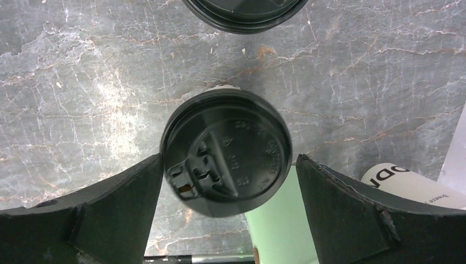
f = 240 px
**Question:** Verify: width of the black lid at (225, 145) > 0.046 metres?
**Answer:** Yes

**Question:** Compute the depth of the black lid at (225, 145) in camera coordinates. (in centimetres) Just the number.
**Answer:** 14

